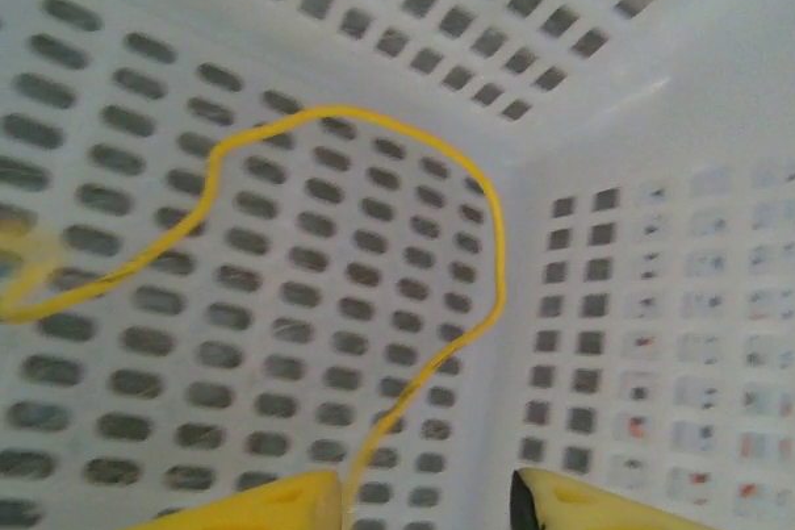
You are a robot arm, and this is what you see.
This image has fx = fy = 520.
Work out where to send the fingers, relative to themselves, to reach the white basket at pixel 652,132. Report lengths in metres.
0.061 metres right, then 0.054 metres up, then 0.075 metres forward.
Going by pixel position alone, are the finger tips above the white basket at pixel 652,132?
No.
